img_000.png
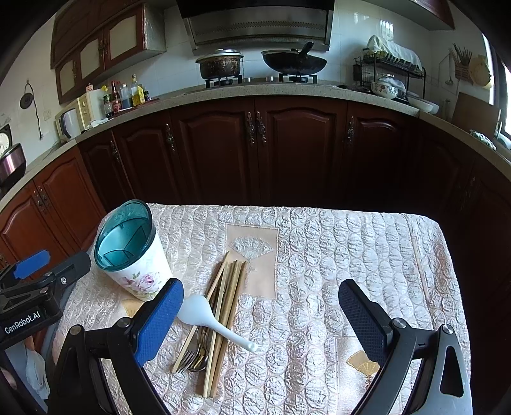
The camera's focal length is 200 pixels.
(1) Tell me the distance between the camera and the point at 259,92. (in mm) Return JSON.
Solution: {"result_mm": 648}
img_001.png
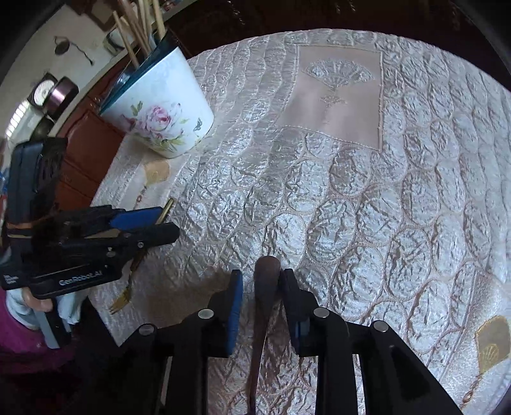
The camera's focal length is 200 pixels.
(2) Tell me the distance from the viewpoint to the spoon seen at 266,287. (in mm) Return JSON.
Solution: {"result_mm": 121}
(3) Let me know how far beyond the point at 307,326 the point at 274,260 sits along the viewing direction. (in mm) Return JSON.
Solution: {"result_mm": 52}
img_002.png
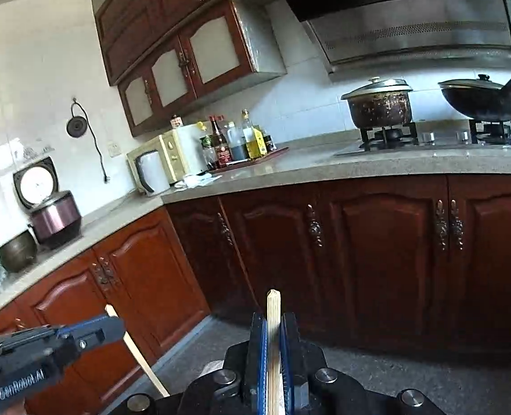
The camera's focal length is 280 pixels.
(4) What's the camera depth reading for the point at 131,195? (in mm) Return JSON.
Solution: {"result_mm": 1632}
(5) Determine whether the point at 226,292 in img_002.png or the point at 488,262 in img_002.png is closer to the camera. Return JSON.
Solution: {"result": "point at 488,262 in img_002.png"}
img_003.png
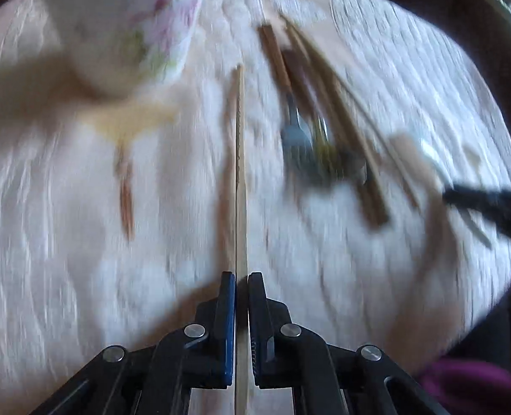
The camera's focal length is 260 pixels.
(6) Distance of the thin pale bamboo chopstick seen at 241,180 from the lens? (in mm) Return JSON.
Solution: {"result_mm": 155}
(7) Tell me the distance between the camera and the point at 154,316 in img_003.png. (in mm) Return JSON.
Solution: {"result_mm": 115}
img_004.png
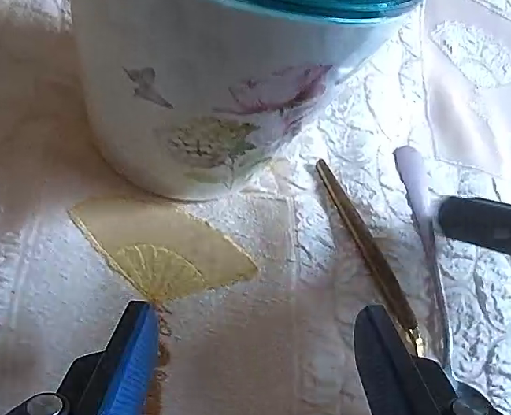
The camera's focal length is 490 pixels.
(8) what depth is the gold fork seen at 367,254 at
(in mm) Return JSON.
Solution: {"result_mm": 207}
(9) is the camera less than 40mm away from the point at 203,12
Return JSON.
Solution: {"result": false}
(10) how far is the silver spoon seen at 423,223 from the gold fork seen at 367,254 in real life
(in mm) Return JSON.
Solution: {"result_mm": 39}
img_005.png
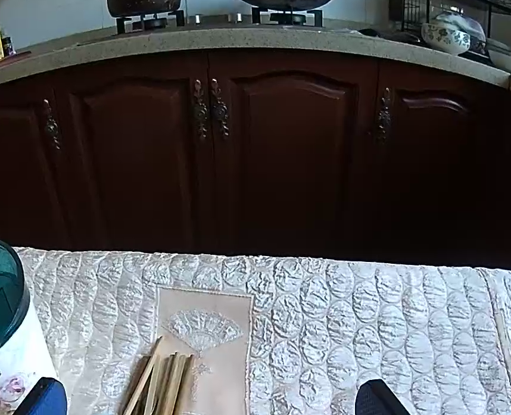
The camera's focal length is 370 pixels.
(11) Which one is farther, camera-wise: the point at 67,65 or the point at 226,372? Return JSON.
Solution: {"result": "point at 67,65"}
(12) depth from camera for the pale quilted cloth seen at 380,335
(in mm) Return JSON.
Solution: {"result_mm": 341}
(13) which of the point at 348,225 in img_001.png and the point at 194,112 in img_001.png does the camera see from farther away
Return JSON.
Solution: {"result": "point at 194,112 in img_001.png"}
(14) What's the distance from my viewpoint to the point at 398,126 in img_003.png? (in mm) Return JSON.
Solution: {"result_mm": 221}
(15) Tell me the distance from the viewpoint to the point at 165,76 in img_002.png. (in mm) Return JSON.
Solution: {"result_mm": 1361}
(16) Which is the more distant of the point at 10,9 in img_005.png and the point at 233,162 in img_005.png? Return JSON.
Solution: {"result": "point at 10,9 in img_005.png"}
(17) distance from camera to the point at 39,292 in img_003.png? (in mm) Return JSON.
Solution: {"result_mm": 100}
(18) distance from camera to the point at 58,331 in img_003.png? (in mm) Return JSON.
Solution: {"result_mm": 97}
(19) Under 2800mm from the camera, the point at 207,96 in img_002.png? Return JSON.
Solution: {"result": true}
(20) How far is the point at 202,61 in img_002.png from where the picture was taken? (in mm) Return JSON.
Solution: {"result_mm": 1196}
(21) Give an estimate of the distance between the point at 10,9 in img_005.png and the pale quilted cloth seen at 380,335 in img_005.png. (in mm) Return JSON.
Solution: {"result_mm": 1658}
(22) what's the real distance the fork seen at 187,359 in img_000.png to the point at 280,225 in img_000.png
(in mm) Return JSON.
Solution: {"result_mm": 277}
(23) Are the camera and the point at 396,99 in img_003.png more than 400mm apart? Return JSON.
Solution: {"result": false}
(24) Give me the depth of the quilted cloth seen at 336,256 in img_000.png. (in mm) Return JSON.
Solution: {"result_mm": 332}
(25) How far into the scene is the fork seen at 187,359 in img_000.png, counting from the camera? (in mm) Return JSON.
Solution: {"result_mm": 223}
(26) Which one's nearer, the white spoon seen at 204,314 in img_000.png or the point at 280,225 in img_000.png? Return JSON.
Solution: {"result": "white spoon seen at 204,314 in img_000.png"}
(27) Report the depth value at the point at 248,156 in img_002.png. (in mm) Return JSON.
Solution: {"result_mm": 1310}
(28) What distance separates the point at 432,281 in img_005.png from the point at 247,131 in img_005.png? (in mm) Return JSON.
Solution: {"result_mm": 610}
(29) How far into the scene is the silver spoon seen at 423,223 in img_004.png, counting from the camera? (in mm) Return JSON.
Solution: {"result_mm": 225}
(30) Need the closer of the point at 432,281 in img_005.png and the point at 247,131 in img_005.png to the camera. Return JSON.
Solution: {"result": "point at 432,281 in img_005.png"}
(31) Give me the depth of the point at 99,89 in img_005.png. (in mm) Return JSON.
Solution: {"result_mm": 813}
